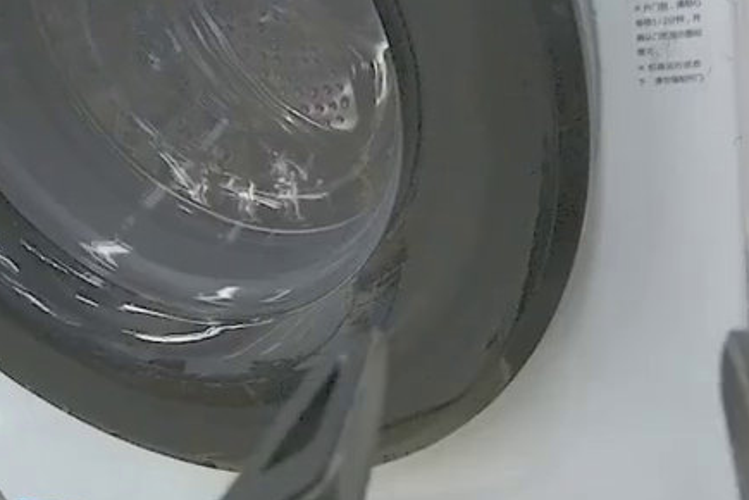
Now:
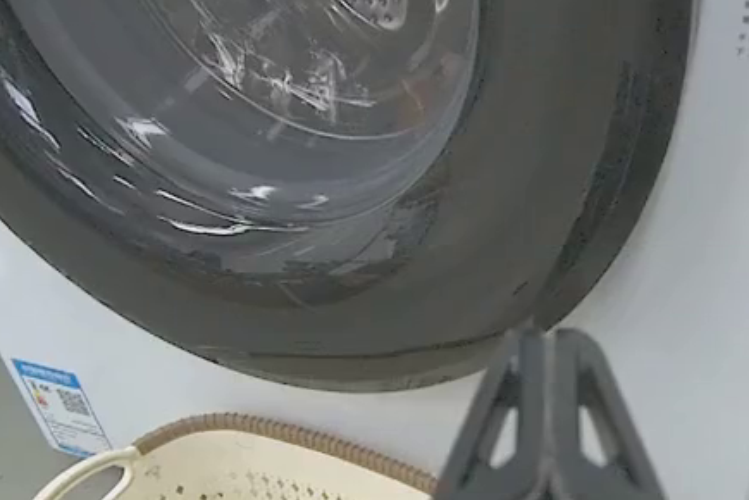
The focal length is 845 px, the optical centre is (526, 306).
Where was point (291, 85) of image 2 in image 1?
[257, 194]
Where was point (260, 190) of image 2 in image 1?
[225, 291]
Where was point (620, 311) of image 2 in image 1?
[581, 350]
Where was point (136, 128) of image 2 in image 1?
[101, 250]
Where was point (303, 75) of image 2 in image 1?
[268, 183]
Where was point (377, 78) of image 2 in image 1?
[327, 170]
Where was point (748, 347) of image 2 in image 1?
[713, 361]
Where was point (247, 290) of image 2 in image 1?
[229, 389]
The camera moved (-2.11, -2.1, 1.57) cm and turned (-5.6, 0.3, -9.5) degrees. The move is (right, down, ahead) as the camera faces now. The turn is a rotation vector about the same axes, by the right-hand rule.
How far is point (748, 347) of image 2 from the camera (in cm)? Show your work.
Same point in image 1: (713, 361)
Lens distortion: small
Corrected for the turn = (713, 361) rotated by (5.6, -0.3, 9.5) degrees = (703, 308)
Parallax in x = 703 - 748 = -45 px
Pixels from centre = 703 - 526 = 177 px
Depth = (focal length * move right - pixels from centre * move ahead) / parallax = (845 * (-2.11) - 177 * 1.57) / (-45) = (-1782.95 - 277.89) / (-45) = -2060.84 / (-45) = 45.8 cm
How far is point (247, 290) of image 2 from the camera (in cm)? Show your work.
Same point in image 1: (229, 389)
Lens distortion: small
Corrected for the turn = (229, 389) rotated by (5.6, -0.3, 9.5) degrees = (222, 256)
Parallax in y = 256 - 290 = -34 px
Pixels from centre = 256 - 306 = -50 px
Depth = (focal length * move down - pixels from centre * move ahead) / parallax = (845 * (-2.1) - (-50) * 1.57) / (-34) = (-1774.5 - (-78.5)) / (-34) = -1696 / (-34) = 49.9 cm
